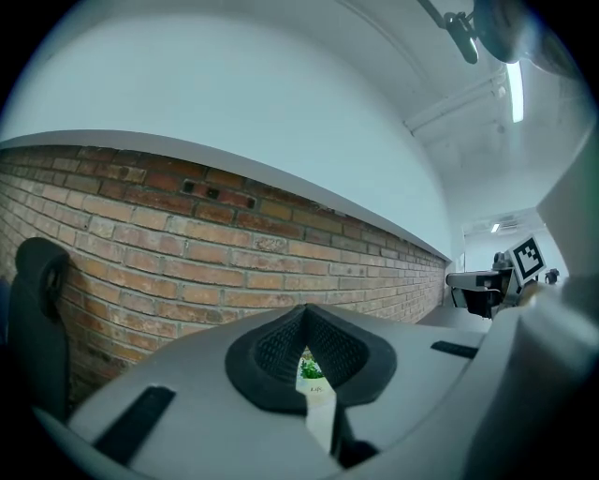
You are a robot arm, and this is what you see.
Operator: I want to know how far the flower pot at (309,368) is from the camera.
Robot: 33.6 cm.
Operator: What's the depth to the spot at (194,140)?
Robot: 22.9 cm.
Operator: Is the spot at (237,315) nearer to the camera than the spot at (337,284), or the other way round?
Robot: The spot at (237,315).
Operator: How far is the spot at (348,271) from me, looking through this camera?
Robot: 58.8 cm.
